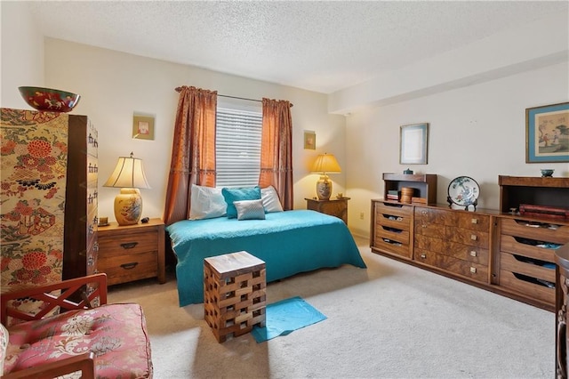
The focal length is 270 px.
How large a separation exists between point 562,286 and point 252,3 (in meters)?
2.52

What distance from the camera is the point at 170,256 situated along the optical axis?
10.4ft

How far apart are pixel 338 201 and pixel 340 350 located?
2706 millimetres

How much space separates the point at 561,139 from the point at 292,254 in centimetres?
282

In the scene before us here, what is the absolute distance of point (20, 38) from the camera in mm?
2070

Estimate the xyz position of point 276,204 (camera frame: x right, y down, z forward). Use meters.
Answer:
(-0.12, 0.21, 3.89)

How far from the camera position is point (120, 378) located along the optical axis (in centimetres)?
98

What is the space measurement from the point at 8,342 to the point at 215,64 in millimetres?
3186

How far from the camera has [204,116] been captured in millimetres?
3508

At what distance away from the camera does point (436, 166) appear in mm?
3635

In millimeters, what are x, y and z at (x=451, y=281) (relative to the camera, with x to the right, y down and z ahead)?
(1781, 983, 2924)

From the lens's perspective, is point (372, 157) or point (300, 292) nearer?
point (300, 292)

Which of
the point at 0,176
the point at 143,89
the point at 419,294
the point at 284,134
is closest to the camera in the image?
the point at 0,176

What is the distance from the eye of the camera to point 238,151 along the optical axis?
3898 mm

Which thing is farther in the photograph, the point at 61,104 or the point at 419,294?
the point at 419,294

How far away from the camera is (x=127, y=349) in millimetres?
1117

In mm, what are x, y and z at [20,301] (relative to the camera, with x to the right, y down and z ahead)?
(-1387, 585, 1435)

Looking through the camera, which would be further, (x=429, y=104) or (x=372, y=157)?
(x=372, y=157)

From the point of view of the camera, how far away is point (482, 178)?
3176 millimetres

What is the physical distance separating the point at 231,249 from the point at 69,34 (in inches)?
104

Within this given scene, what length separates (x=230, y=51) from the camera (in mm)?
3037

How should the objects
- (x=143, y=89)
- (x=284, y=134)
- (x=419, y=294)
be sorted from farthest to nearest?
(x=284, y=134)
(x=143, y=89)
(x=419, y=294)

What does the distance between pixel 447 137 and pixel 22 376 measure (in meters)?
4.11
